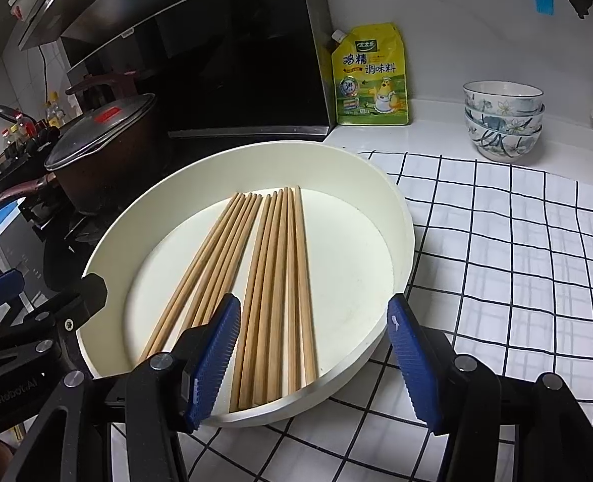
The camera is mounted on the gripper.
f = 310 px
### Quick one: depth of the checked cloth at pixel (x=538, y=263)?
9.3 inches.

### Please identify which of the spot at (x=246, y=187) and the spot at (x=241, y=375) is nearest the camera.
The spot at (x=241, y=375).

### Work out how far the spot at (x=178, y=228) is from the camera's viewpoint.
14.0 inches.

### Pick the farther one: the spot at (x=452, y=97) or the spot at (x=381, y=296).
The spot at (x=452, y=97).

### how far away is the spot at (x=434, y=153) from the camera in this shot
15.8 inches.

